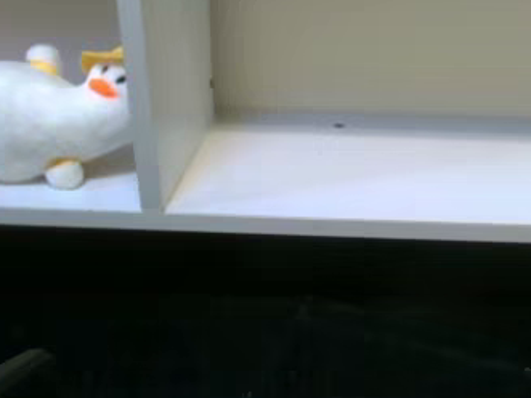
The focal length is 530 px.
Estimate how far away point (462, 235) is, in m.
0.314
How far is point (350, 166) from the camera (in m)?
0.383
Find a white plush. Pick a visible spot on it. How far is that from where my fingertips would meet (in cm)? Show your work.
Where the fingertips would meet: pixel (311, 363), depth: about 9.9 cm
White plush: pixel (40, 124), depth: about 31.9 cm
Ahead = object depth - fingertip depth = 31.9 - 9.9 = 22.0 cm
Right of the fingertips: about -16.4 cm
Down from the fingertips: about -7.8 cm
Total distance = sqrt(ahead^2 + right^2 + down^2) = sqrt(22.0^2 + (-16.4)^2 + (-7.8)^2) = 28.5 cm
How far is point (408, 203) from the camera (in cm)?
33.2
